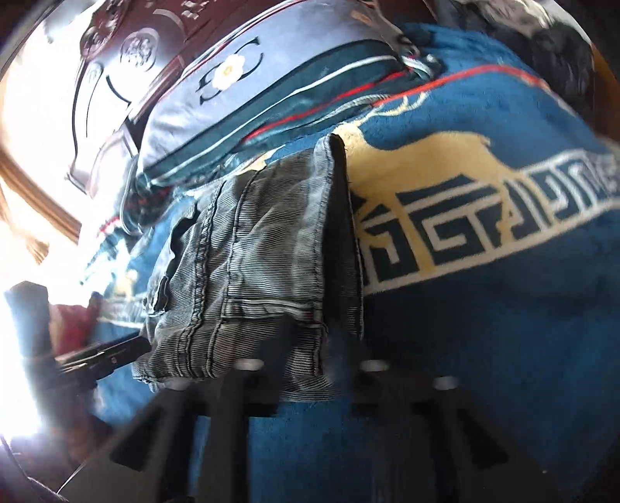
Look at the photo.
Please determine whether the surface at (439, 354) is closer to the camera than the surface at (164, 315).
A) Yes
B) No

A

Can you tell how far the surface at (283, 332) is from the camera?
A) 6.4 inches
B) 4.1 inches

B

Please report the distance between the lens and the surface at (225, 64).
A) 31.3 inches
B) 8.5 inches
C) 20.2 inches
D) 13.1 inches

D

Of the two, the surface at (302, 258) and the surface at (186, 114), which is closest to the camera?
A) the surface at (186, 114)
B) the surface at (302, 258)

B

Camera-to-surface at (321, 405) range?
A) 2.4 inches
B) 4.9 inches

B

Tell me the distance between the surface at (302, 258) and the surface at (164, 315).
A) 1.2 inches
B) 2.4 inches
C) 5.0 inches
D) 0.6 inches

C

